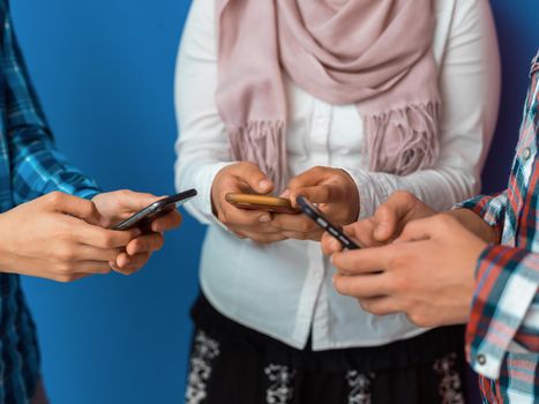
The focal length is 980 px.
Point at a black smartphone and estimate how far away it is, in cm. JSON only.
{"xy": [156, 210], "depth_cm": 134.4}
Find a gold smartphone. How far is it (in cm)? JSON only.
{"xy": [262, 203], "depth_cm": 138.8}
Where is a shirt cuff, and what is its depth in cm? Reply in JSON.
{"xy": [204, 194], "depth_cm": 161.8}
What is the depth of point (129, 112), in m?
2.17
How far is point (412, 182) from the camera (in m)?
1.63
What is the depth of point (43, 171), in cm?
161.4
